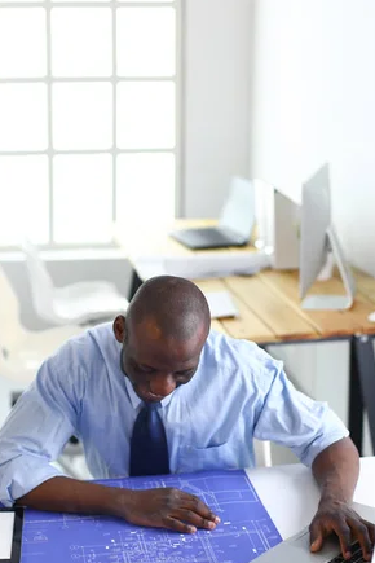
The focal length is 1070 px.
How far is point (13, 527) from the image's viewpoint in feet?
6.79

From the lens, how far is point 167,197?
593 centimetres

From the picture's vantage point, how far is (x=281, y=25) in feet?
16.8

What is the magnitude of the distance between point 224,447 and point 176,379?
1.10ft

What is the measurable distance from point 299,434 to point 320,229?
142 centimetres

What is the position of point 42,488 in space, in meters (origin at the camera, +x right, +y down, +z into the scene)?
(-0.29, 0.42, 2.15)

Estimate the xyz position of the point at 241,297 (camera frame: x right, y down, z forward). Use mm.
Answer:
(195, 57, 3896)

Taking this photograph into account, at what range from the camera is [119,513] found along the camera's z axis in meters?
2.11

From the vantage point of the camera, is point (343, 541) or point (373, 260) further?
point (373, 260)

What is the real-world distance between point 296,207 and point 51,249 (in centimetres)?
206

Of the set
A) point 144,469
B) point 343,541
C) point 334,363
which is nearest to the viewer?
point 343,541

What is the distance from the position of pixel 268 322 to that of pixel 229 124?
2.45 m

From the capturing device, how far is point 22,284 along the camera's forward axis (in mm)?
5687

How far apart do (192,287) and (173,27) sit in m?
3.83

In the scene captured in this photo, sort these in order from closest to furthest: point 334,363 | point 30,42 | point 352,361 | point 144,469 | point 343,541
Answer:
point 343,541 → point 144,469 → point 352,361 → point 334,363 → point 30,42

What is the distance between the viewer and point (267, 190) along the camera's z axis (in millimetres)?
4406

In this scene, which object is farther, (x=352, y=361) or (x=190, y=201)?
(x=190, y=201)

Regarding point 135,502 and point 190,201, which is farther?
point 190,201

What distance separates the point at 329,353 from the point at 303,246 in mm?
1068

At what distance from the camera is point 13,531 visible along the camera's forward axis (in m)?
2.05

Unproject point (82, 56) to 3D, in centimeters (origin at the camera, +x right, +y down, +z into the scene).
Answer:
(-56, -119, 566)

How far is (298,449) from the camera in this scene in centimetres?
239

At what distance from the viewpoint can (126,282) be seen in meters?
5.80
